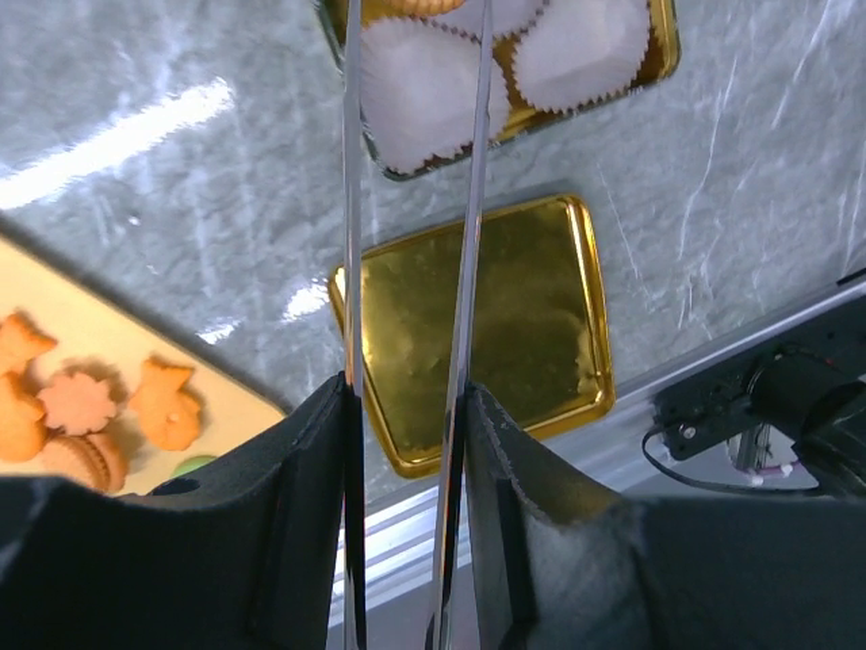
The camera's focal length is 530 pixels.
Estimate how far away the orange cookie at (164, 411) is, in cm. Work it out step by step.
True size ≈ 5.6 cm
Endpoints: (164, 364), (164, 448)
Apparent size = 448 − 364 = 84 px
Depth = focal length × true size / apparent size = 530 × 5.6 / 84 = 35.3 cm
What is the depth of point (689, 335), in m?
0.41
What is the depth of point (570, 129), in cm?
33.2
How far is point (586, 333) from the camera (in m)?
0.39
